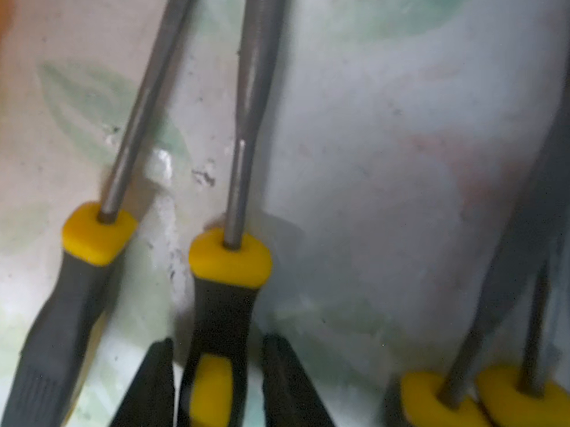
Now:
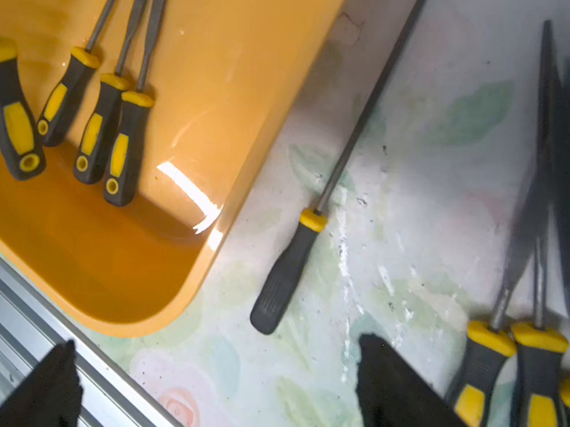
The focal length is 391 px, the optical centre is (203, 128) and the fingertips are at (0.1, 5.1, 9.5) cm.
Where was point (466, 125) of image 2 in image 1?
out of view
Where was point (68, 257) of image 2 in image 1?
out of view
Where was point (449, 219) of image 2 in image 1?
[376, 200]
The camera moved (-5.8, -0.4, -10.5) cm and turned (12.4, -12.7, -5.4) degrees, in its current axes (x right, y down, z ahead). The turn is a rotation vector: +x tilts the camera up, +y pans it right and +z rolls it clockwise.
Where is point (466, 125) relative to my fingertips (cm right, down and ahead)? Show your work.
Match in image 1: out of view, so can't triangulate
Depth ~ 16.6 cm
Right of the camera = (x - centre x) * depth / focal length = (466 - 203) * 16.6 / 391 = 11.2 cm
Down from the camera = (y - centre y) * depth / focal length = (125 - 128) * 16.6 / 391 = -0.1 cm
Offset = (right, down, depth) - fingertips = (11.2, -0.1, 16.6) - (0.1, 5.1, 9.5) = (11.1, -5.2, 7.1) cm
Between the fingers? no
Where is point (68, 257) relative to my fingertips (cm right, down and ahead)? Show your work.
Match in image 1: out of view, so can't triangulate
Depth ~ 19.2 cm
Right of the camera ~ -6.7 cm
Down from the camera ~ 5.9 cm
Offset = (right, down, depth) - fingertips = (-6.7, 5.9, 19.2) - (0.1, 5.1, 9.5) = (-6.8, 0.8, 9.7) cm
Between the fingers? no
